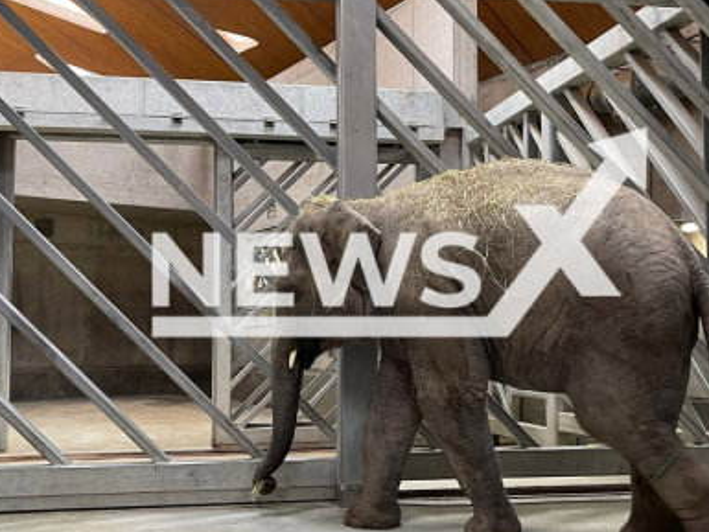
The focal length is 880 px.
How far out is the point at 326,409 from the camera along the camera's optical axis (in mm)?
10807

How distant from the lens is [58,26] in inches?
676

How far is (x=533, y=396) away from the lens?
948 cm

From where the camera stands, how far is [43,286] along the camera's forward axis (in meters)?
18.7

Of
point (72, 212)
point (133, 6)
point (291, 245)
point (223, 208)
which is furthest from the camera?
point (72, 212)

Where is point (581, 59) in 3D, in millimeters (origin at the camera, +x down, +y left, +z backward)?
(-1327, -1458, -5580)

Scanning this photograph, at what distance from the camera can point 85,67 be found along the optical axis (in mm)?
19269

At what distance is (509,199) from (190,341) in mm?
17455

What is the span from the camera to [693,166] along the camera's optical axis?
216 inches

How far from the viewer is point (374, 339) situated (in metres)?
4.70

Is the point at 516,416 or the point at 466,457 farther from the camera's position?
the point at 516,416

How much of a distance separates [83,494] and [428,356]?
2191 mm

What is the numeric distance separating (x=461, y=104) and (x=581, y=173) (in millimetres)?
1341

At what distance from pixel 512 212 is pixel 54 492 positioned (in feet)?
9.71

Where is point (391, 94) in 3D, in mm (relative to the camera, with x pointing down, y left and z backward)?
(-1775, -385, -9093)

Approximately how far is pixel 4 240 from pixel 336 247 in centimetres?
550

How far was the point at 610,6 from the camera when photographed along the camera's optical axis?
5.50 meters

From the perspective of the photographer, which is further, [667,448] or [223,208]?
[223,208]

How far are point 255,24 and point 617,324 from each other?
13097 millimetres

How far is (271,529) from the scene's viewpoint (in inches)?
176

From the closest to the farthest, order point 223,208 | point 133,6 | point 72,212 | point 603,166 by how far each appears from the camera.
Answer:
point 603,166
point 223,208
point 133,6
point 72,212

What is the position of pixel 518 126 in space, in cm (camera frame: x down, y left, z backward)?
(-152, -178, -944)

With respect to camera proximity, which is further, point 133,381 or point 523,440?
point 133,381
